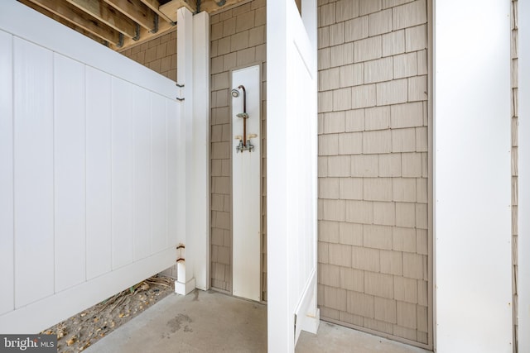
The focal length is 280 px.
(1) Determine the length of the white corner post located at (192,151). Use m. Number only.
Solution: 2.55
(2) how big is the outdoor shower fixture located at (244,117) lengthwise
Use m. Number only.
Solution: 0.55
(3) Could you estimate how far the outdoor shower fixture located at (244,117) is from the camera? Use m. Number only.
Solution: 2.32
